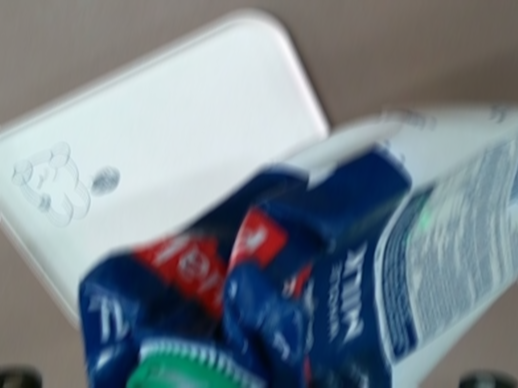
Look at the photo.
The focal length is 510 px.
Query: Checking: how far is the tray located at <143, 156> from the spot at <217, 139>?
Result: 6.7 centimetres.
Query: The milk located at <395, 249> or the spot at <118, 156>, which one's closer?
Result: The milk located at <395, 249>.
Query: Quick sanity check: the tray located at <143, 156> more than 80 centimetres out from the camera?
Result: No.
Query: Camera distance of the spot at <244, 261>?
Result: 10.6 centimetres.
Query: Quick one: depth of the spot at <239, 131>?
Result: 43.0 centimetres.
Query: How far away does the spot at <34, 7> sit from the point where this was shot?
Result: 41.0 centimetres.
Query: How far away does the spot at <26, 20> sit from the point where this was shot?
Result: 41.6 centimetres.
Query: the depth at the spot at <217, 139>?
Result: 43.5 centimetres.
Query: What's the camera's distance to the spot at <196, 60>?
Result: 40.9 centimetres.
